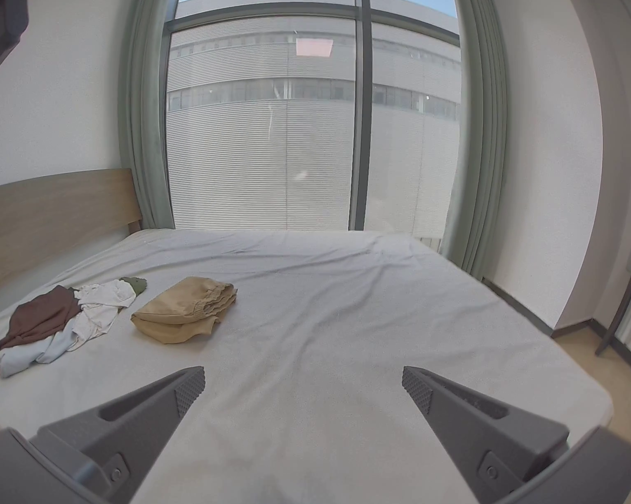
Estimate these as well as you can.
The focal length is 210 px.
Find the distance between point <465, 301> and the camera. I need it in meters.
About 0.63 meters.
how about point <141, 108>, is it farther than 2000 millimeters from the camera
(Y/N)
N
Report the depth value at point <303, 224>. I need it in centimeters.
Its depth is about 154 centimeters.
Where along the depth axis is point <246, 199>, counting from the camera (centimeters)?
That's 146 centimeters.
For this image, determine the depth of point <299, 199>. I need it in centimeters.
I'd say 149 centimeters.
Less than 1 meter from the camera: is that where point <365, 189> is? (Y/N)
N
